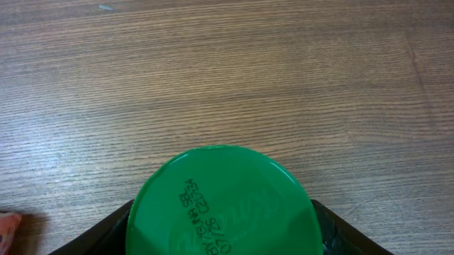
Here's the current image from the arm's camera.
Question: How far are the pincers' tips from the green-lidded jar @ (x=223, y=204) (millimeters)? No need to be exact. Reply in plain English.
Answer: From the end effector fingertips to the green-lidded jar @ (x=223, y=204) it is 26 millimeters.

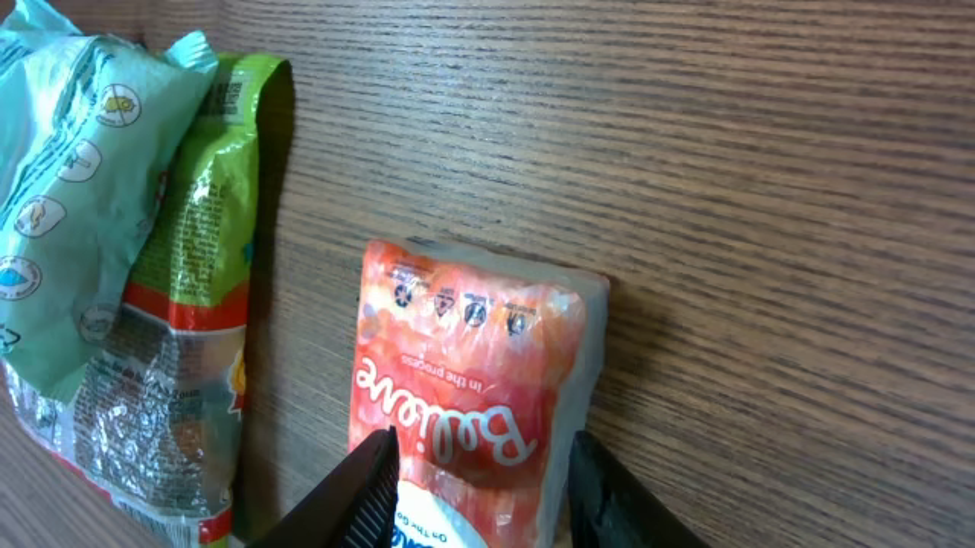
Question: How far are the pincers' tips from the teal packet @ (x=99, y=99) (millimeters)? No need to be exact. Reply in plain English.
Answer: From the end effector fingertips to the teal packet @ (x=99, y=99) it is 146 millimeters.

